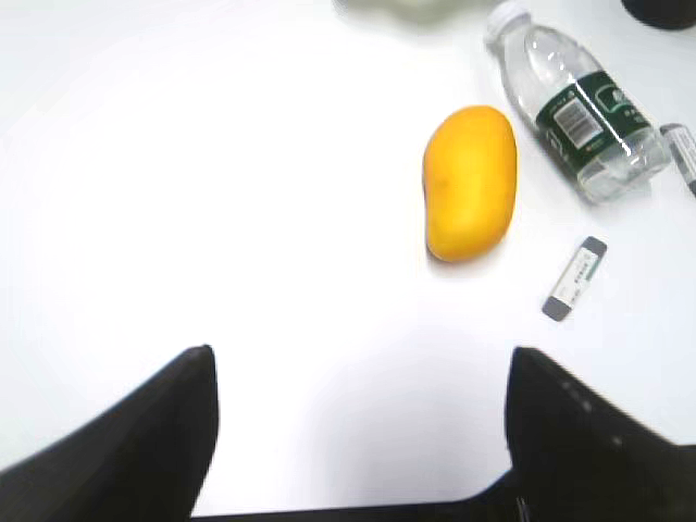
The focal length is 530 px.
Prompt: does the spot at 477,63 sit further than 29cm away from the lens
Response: Yes

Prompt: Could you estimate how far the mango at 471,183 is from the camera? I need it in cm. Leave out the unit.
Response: 35

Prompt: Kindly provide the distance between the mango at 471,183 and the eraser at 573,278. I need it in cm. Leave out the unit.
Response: 10

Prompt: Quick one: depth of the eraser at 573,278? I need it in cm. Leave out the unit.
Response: 37

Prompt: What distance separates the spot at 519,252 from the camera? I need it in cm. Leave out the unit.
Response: 39

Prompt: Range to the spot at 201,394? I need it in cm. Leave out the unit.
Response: 11

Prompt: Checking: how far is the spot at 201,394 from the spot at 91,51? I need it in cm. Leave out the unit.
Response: 44

